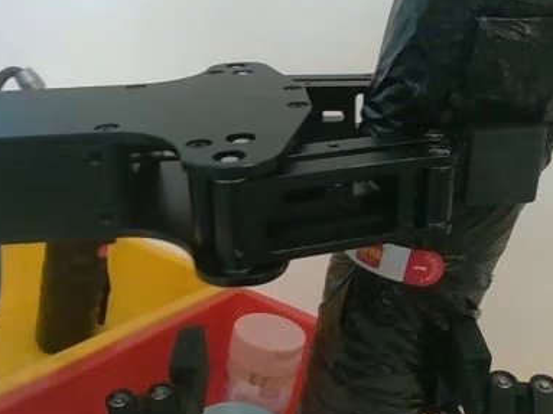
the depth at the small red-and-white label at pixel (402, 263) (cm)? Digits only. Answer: 14.4
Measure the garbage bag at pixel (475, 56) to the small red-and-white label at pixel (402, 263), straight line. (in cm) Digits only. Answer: 5.5
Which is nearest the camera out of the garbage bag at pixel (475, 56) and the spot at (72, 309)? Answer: garbage bag at pixel (475, 56)
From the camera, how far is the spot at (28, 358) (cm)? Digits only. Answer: 43.6
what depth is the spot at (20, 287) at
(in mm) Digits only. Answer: 483
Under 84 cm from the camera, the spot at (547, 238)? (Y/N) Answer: Y.
